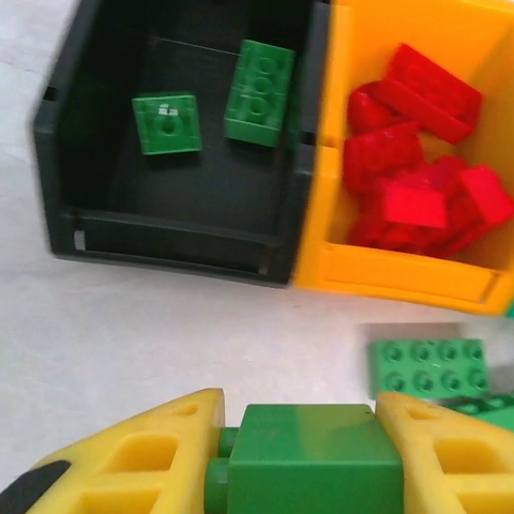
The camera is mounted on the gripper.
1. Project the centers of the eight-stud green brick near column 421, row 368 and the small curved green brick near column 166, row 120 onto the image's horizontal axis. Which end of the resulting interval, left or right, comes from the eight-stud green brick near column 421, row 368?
right
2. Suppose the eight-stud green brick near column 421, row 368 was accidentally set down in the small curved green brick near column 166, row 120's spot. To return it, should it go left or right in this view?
right
